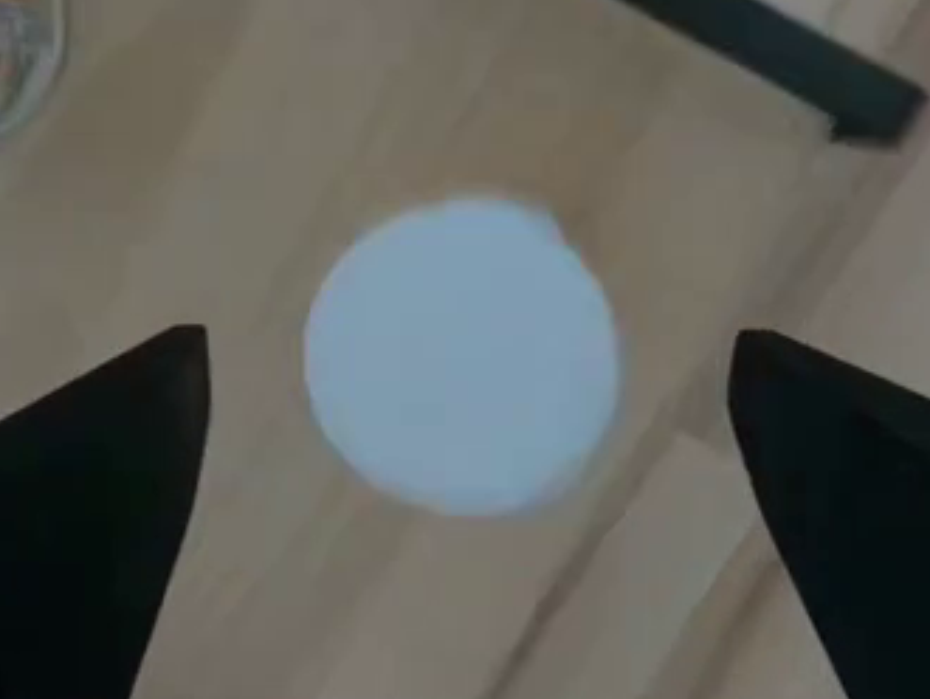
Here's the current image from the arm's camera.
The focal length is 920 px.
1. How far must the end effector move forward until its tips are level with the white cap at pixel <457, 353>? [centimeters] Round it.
2
